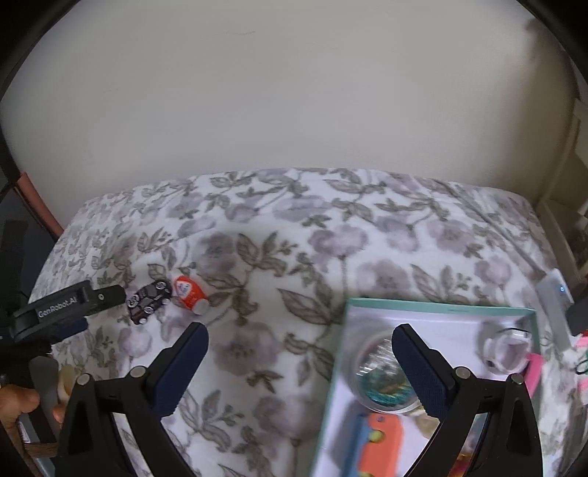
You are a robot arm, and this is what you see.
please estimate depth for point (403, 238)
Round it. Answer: 25 cm
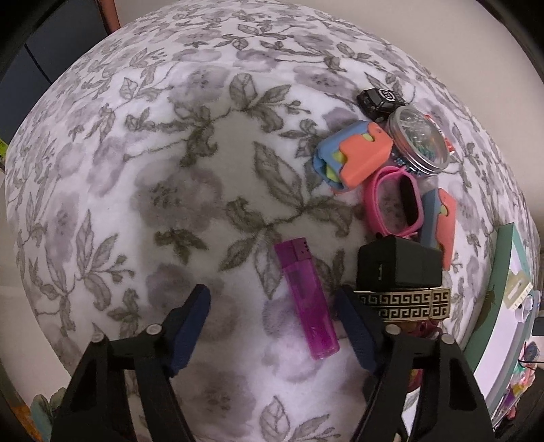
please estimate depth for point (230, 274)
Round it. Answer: 13 cm
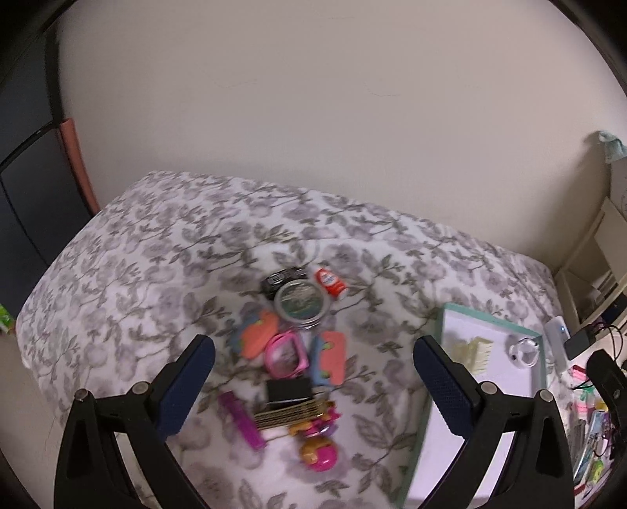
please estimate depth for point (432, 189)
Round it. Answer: 46 cm
